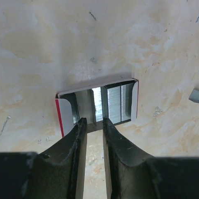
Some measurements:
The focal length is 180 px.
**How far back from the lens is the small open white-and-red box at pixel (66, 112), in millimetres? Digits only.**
141

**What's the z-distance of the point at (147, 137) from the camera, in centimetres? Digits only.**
20.4

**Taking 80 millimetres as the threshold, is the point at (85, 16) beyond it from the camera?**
Yes

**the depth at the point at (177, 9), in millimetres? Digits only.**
149

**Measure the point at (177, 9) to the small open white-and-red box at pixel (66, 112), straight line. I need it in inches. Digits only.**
4.9

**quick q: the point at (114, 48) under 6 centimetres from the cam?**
No

